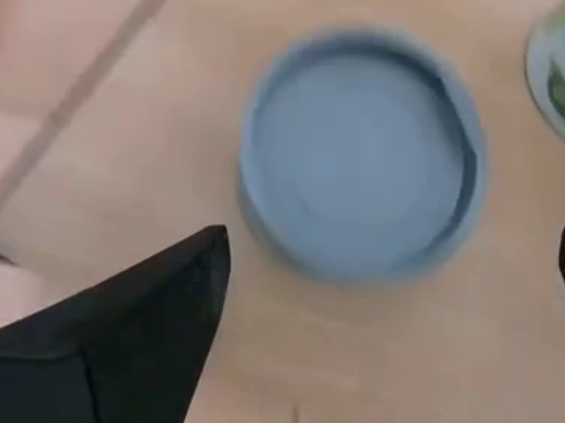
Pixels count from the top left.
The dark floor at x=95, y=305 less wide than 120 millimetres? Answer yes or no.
There isn't a dark floor in this view.
